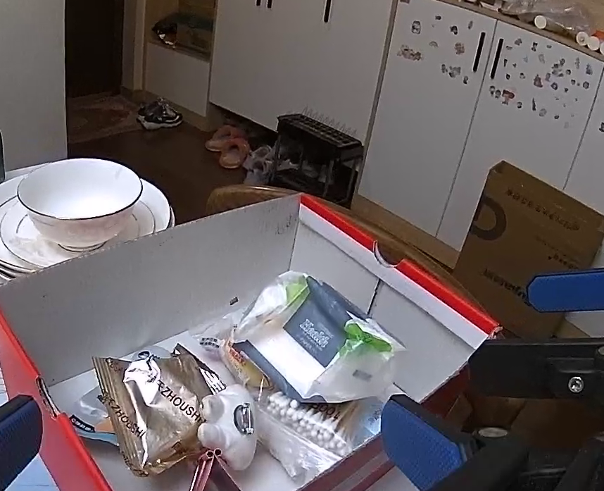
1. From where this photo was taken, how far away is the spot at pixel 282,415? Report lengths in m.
~0.330 meters
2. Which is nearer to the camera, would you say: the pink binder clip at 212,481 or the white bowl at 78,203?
The pink binder clip
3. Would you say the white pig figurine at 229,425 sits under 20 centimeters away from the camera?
No
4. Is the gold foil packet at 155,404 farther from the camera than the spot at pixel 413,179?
No
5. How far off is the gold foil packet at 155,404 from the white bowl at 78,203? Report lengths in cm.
~25.4 centimeters
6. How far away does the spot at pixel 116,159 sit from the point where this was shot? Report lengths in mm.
~2397 millimeters
